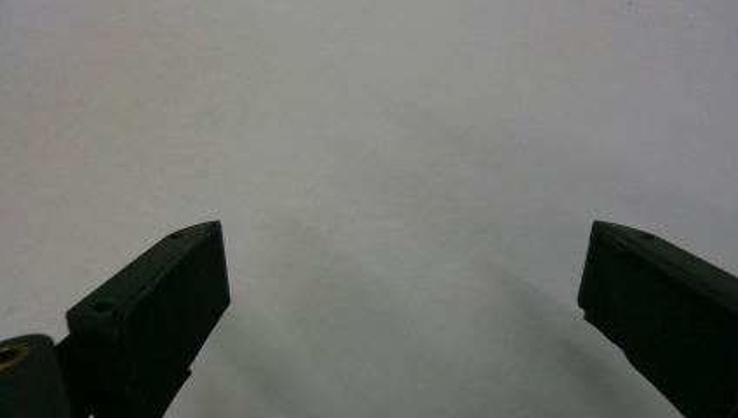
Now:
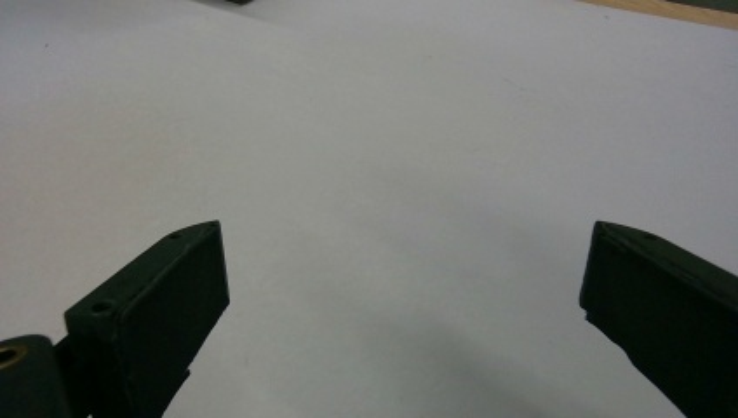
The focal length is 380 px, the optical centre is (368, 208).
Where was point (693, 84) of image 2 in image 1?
out of view
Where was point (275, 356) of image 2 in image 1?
[334, 316]
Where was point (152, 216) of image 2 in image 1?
[183, 145]
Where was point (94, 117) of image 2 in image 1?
[113, 27]
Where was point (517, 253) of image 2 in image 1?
[627, 209]
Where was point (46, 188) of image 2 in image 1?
[63, 108]
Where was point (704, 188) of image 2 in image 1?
out of view
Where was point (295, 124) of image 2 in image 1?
[346, 41]
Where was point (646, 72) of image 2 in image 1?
out of view
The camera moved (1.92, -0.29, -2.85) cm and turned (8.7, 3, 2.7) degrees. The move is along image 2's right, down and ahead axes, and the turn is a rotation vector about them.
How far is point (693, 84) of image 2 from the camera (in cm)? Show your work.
In image 1: out of view, so can't triangulate
Estimated depth ≈ 24.0 cm
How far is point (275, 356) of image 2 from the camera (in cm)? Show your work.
In image 1: (334, 316)
Lens distortion: small
Without the rotation = (334, 316) rotated by (-8.7, -3, -2.7) degrees = (318, 385)
Parallax in x = 318 - 275 = 43 px
Pixels from centre = 318 - 368 = -50 px
Depth = (focal length · move right - pixels from centre · move ahead) / parallax = (380 · 1.92 - (-50) · (-2.85)) / 43 = (729.6 - 142.5) / 43 = 587.1 / 43 = 13.7 cm
